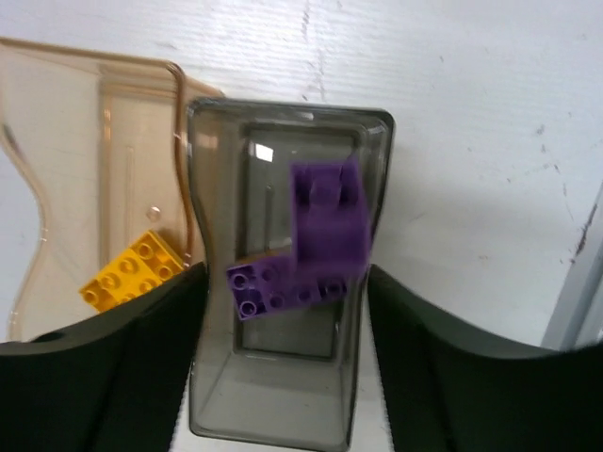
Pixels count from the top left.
(1) gripper too close to the grey bin at <273, 377>. which way should it move sideways, left or right?
Solution: right
(2) is the purple brick at <330, 211> within 4 centimeters of the gripper axis? Return a boolean.
Solution: True
(3) With respect to the purple brick at <330, 211>, does the grey bin at <273, 377> appear down or up in the frame?
Solution: down
(4) Moving the gripper 1.5 centimeters ahead, are its fingertips left short of the purple brick at <330, 211>? Return a boolean.
Solution: True
